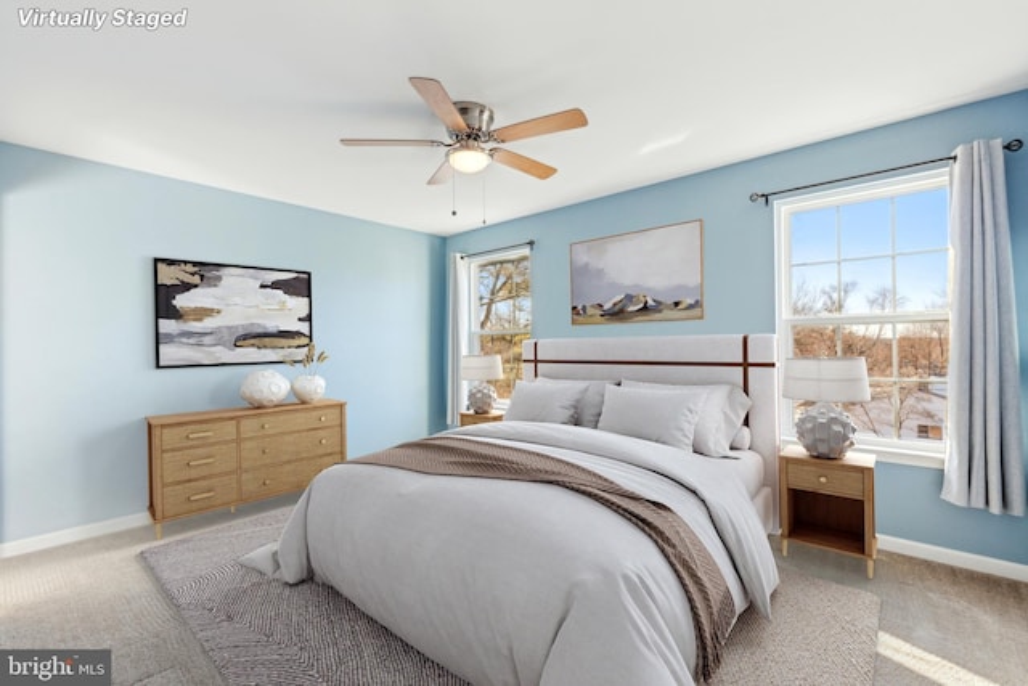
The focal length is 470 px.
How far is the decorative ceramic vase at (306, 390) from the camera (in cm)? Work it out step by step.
Edges: (290, 388), (326, 388)
Real size ≈ 28.9 cm
Size in pixels = 326 − 290 = 36 px
Depth = focal length × real size / size in pixels = 470 × 28.9 / 36 = 377.3 cm
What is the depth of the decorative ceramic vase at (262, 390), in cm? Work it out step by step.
Edges: (239, 388), (290, 388)
Real size ≈ 39.6 cm
Size in pixels = 290 − 239 = 51 px
Depth = focal length × real size / size in pixels = 470 × 39.6 / 51 = 364.9 cm
